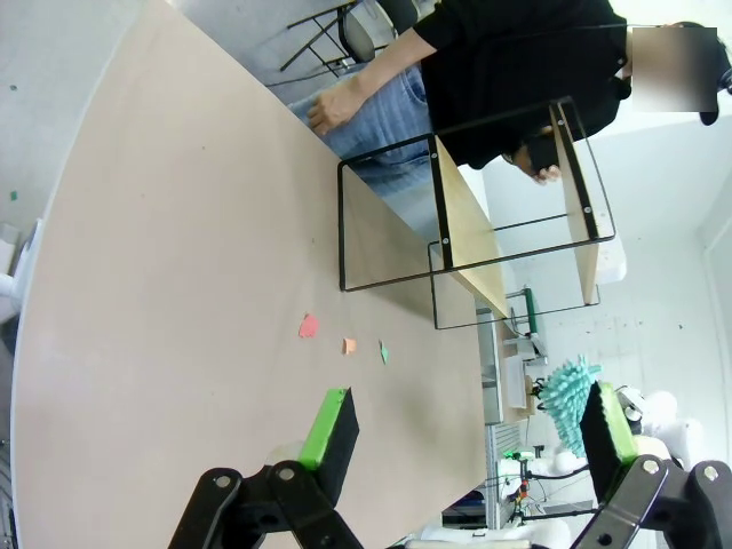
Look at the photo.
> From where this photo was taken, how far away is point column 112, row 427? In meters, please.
0.246 m
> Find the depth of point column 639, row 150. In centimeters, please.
213.2 cm
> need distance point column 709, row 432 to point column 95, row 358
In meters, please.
3.784 m
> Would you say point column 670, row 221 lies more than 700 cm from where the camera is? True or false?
false
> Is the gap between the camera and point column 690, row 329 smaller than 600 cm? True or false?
true
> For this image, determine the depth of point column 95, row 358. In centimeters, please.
24.8 cm
